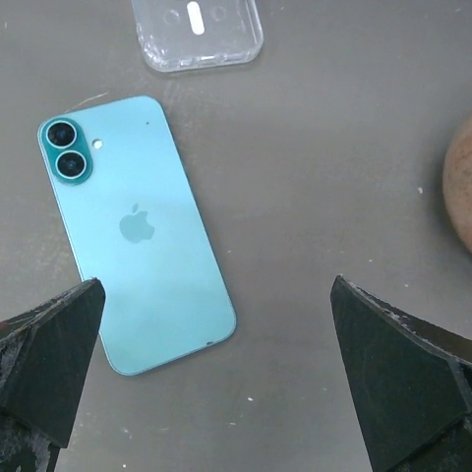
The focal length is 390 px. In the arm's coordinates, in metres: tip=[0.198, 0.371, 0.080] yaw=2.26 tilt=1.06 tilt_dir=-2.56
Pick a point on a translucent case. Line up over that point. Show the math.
Translucent case: at (184, 34)
Where the gripper would land: (196, 296)
Error right in the image ≈ -0.010 m
Error up in the image ≈ 0.160 m
Image right, in the arm's axes = (cos(yaw), sin(yaw)) = (cos(2.26), sin(2.26)) = (-0.636, 0.772)
Image up, in the arm's axes = (-sin(yaw), cos(yaw)) = (-0.772, -0.636)
Move = error right × image right + error up × image up = -0.010 × (-0.636, 0.772) + 0.160 × (-0.772, -0.636) = (-0.117, -0.109) m
Goal = tip + move = (0.198, 0.371) + (-0.117, -0.109) = (0.081, 0.262) m
Distance to move = √((-0.117)² + (-0.109)²) = 0.160 m
Lined up before the move (within 0.02 m)? 0.160 ≥ 0.02, so no
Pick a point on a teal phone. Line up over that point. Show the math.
Teal phone: at (125, 201)
Where the gripper would land: (196, 296)
Error right in the image ≈ -0.040 m
Error up in the image ≈ 0.051 m
Image right, in the arm's axes = (cos(yaw), sin(yaw)) = (cos(2.26), sin(2.26)) = (-0.636, 0.772)
Image up, in the arm's axes = (-sin(yaw), cos(yaw)) = (-0.772, -0.636)
Move = error right × image right + error up × image up = -0.040 × (-0.636, 0.772) + 0.051 × (-0.772, -0.636) = (-0.014, -0.063) m
Goal = tip + move = (0.198, 0.371) + (-0.014, -0.063) = (0.184, 0.308) m
Distance to move = √((-0.014)² + (-0.063)²) = 0.065 m
Lined up before the move (within 0.02 m)? 0.065 ≥ 0.02, so no
